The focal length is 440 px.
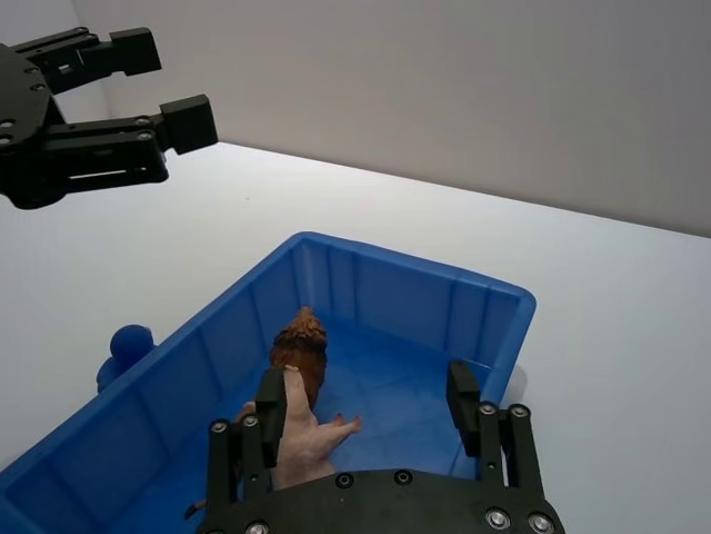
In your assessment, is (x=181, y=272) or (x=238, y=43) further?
(x=238, y=43)

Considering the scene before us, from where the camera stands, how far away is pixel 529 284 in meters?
0.385

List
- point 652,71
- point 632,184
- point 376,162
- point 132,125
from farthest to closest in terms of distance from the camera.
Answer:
point 376,162 → point 632,184 → point 652,71 → point 132,125

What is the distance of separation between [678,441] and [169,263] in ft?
1.399

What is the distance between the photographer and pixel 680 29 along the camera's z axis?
1.202 feet

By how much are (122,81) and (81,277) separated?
1.554 ft

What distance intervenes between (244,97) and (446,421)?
0.539 metres

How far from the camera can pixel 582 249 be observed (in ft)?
1.382

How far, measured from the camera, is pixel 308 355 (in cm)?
24.4

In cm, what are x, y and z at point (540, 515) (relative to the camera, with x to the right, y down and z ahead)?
(4.4, 5.8, 10.1)

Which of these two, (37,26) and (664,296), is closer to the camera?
(664,296)

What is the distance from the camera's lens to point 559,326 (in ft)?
1.121

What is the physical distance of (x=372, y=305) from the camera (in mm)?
330

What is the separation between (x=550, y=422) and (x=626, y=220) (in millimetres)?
295

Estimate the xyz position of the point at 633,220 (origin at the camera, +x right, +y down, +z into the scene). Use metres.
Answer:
(0.299, -0.050, 0.463)

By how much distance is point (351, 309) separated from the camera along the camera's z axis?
1.123 feet

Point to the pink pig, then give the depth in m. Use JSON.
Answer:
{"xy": [302, 429], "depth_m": 0.206}

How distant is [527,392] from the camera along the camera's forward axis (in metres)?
0.294
